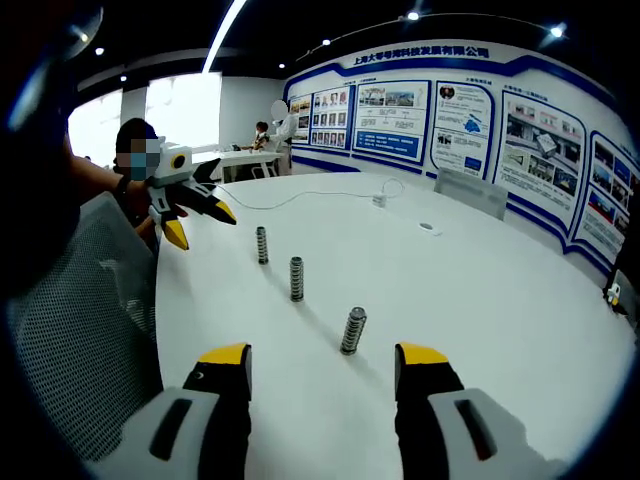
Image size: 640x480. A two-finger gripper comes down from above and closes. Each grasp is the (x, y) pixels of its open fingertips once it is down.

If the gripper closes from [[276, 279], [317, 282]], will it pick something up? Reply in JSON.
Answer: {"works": true}

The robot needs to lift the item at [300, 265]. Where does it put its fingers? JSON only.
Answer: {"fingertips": [[276, 279], [318, 282]]}

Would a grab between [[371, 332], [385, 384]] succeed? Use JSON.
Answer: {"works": false, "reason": "slips"}

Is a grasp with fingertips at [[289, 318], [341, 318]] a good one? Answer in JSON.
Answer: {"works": false, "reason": "finger_hits_object"}

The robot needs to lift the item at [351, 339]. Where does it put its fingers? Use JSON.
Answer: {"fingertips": [[345, 316], [358, 352]]}

